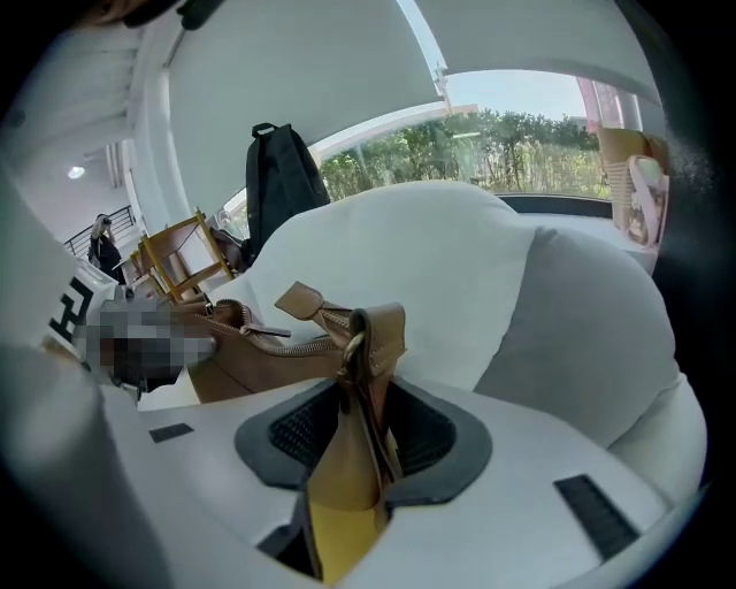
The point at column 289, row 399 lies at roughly 0.072 meters from the camera.
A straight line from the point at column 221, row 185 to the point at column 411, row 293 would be 1.175 meters long.
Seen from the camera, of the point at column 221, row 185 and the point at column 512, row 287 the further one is the point at column 221, row 185.
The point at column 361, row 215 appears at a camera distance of 0.236 meters.
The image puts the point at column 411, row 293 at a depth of 0.196 meters.
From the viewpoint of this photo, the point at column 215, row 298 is 0.307 meters away.
